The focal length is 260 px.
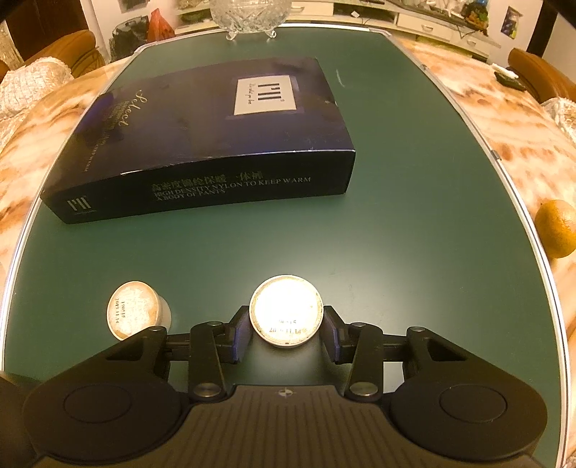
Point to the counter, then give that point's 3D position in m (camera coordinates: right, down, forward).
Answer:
(413, 234), at (0.103, -0.011, 0.198)

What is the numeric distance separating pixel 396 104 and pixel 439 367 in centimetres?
32.4

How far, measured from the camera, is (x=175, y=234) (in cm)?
19.9

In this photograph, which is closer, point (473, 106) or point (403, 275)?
point (403, 275)

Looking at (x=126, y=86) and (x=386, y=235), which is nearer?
(x=386, y=235)

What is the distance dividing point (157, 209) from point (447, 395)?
22.4 centimetres

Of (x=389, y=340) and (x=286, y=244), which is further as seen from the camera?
(x=286, y=244)

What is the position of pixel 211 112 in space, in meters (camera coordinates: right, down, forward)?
(-0.061, -0.111, 0.195)

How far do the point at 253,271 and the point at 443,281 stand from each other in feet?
0.472

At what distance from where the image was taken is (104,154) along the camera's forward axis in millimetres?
178

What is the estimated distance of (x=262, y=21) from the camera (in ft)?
1.149

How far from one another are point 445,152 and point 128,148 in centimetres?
31.0

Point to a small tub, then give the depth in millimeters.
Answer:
(286, 313), 133 millimeters

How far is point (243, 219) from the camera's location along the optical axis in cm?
20.5

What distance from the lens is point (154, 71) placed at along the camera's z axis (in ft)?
1.141

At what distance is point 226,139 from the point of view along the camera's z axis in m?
0.178

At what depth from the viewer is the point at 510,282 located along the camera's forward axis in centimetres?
17.6

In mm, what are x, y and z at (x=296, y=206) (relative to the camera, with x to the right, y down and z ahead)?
(9, -32, 210)

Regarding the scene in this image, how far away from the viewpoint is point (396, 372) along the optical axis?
0.469ft
